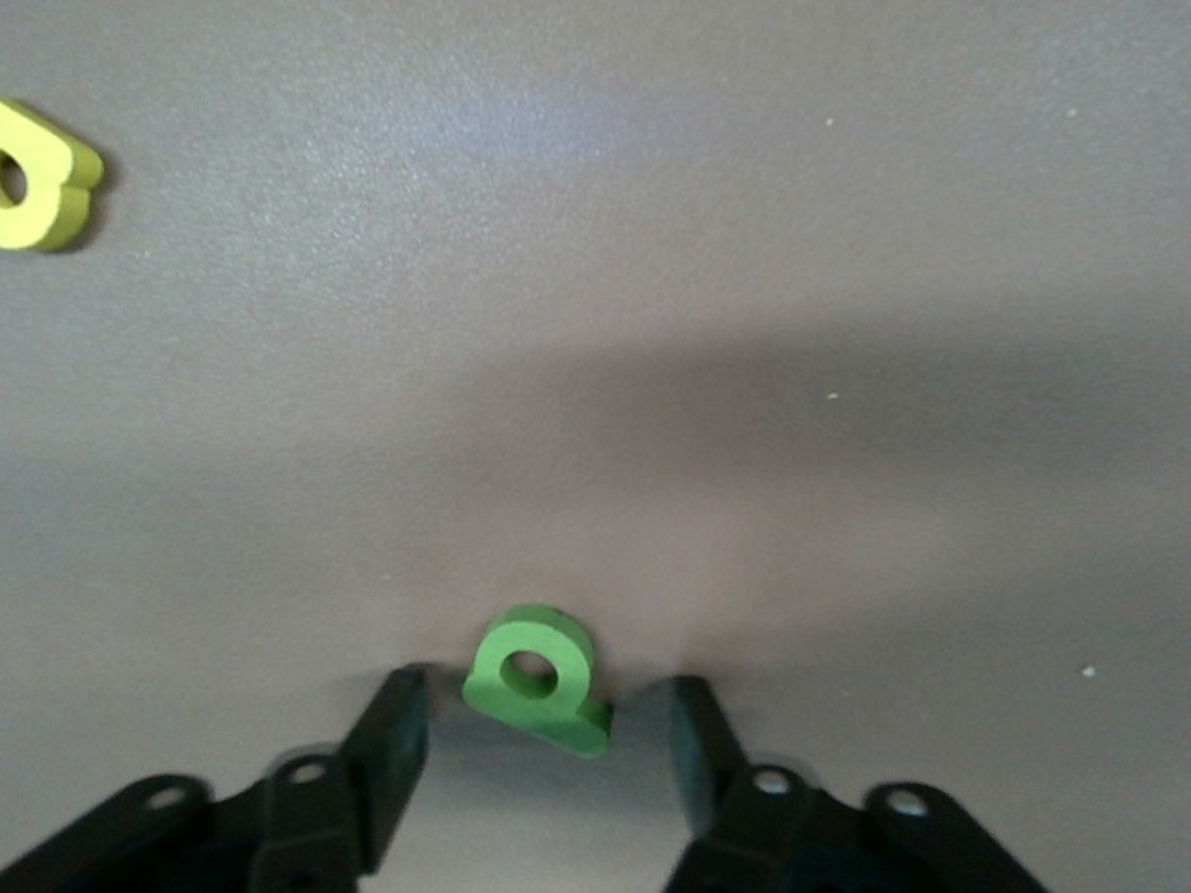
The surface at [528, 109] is 0.0 inches above the table.
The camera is 5.4 inches above the table.
